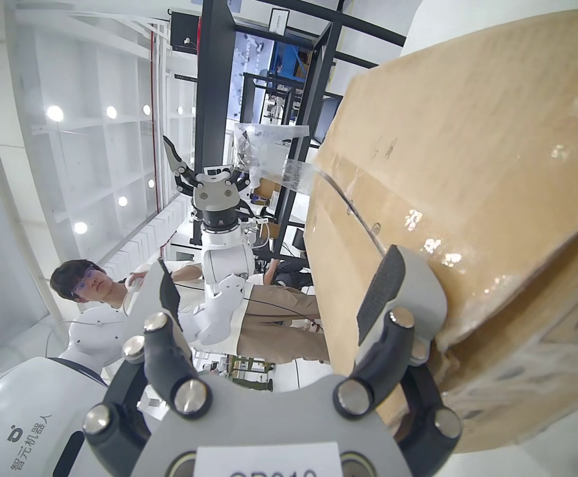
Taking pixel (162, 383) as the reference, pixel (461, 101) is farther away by 3.0 centimeters.
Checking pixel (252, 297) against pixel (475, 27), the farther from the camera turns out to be pixel (252, 297).
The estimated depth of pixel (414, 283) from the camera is 7.8 centimeters.
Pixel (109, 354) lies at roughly 45.2 centimeters from the camera.
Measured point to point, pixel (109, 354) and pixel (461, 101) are 65.8 centimeters apart.
